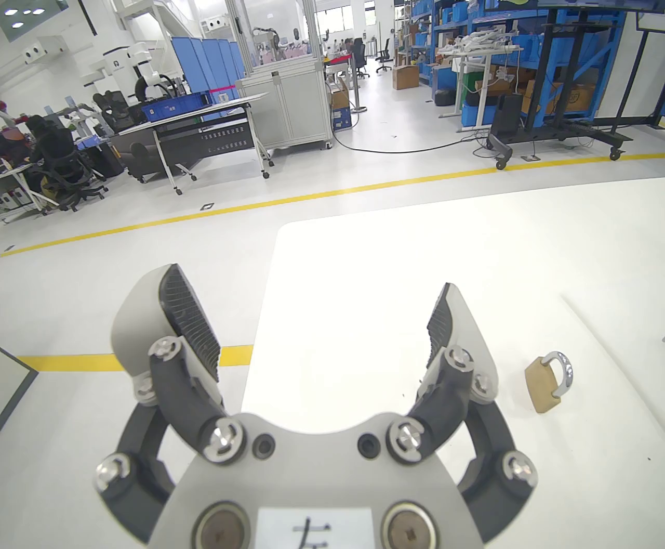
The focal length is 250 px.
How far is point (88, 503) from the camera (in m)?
0.840
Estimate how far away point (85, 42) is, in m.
3.876
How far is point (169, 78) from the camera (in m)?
2.965
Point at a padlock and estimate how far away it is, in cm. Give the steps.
Position in the image: (546, 393)
Edge pixels: (541, 357), (559, 403)
Span in the image = sqrt((559 - 541)^2 + (403 - 357)^2) = 49 px
Actual span: about 4.2 cm
Distance from the camera = focal length * actual span / span in the image = 250 * 4.2 / 49 = 21.4 cm
